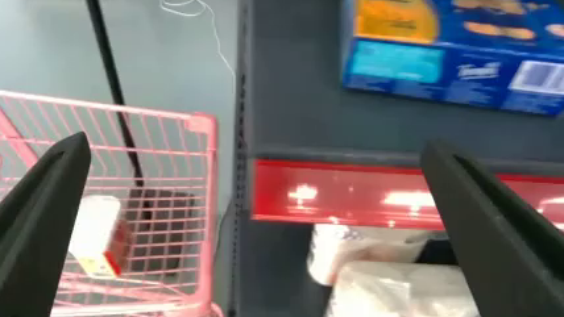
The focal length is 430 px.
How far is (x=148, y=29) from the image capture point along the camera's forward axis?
2.07 m

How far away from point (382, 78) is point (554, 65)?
0.363 feet

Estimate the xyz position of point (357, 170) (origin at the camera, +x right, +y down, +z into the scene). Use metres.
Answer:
(0.047, 0.008, 0.284)

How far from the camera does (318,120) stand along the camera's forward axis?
31.3 cm

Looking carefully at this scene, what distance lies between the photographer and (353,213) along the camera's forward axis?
0.932 ft

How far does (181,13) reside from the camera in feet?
7.13

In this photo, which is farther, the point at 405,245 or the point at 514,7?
the point at 405,245

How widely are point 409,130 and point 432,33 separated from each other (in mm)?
70

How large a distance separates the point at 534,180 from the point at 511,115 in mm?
67

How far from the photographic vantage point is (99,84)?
1767mm

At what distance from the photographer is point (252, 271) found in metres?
0.70

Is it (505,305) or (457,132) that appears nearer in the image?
(505,305)

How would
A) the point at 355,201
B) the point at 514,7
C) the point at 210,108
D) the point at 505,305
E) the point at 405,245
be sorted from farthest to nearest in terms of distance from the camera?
the point at 210,108 → the point at 405,245 → the point at 514,7 → the point at 355,201 → the point at 505,305

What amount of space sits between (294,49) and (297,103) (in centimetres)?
7.9

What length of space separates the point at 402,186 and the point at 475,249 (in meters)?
0.18

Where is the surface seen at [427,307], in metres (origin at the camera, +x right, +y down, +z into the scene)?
(0.167, 0.175, 0.527)

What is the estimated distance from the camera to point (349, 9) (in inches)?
14.00

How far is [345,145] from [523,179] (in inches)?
4.60

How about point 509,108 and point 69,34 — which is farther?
point 69,34

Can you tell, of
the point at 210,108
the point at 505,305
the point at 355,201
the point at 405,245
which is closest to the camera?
the point at 505,305

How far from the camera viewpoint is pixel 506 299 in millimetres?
95

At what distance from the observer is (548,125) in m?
0.34

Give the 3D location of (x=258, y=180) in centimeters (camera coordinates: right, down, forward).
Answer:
(-1.6, 1.5, 28.1)
